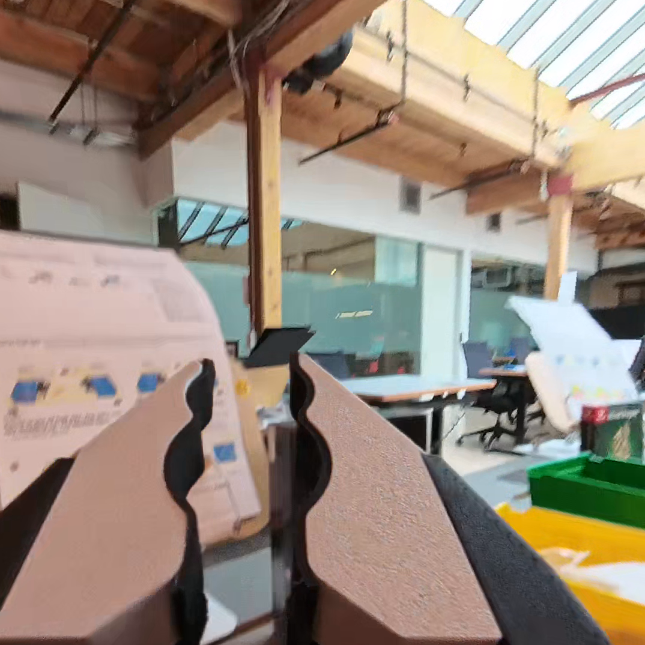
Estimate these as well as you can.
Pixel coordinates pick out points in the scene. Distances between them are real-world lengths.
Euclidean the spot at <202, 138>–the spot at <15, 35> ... 162 centimeters
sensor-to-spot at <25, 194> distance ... 384 centimeters
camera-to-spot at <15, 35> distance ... 365 centimeters
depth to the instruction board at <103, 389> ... 50 centimeters
